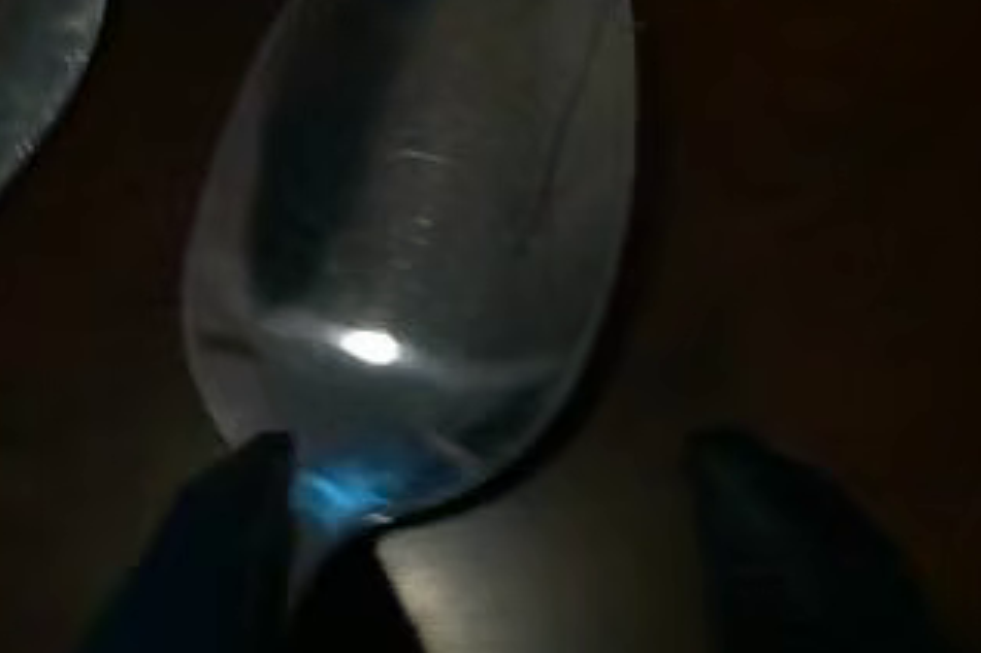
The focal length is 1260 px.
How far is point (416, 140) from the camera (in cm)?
11.9
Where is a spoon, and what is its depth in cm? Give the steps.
Position in the image: (416, 181)
Endpoints: (229, 115), (620, 253)
Size in pixels = sqrt((620 - 229)**2 + (253 - 115)**2) = 415 px
Real size ~ 4.1 cm
Distance = focal length * real size / size in pixels = 1260 * 4.1 / 415 = 12.4 cm
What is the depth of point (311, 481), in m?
0.106
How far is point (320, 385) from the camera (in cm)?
10.5
